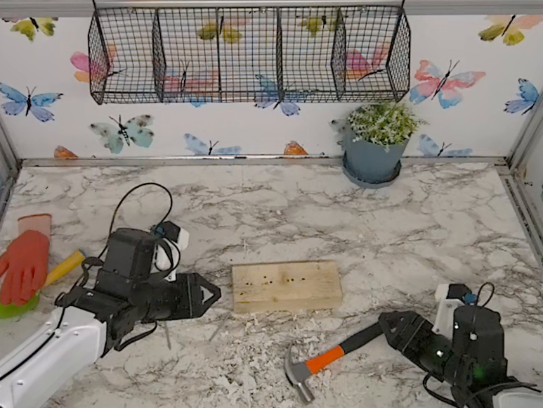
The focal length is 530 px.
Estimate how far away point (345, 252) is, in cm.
107.6
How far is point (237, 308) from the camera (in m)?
0.975
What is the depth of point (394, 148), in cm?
109.2
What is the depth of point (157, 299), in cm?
74.0
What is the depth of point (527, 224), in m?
1.145
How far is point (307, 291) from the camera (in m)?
0.973
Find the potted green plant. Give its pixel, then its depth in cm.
(379, 134), 109.1 cm
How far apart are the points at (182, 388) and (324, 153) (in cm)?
65.6
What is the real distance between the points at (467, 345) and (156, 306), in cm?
43.2
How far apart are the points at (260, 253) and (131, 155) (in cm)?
41.7
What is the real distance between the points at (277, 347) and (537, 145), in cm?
76.9
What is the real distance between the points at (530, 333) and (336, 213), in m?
0.427
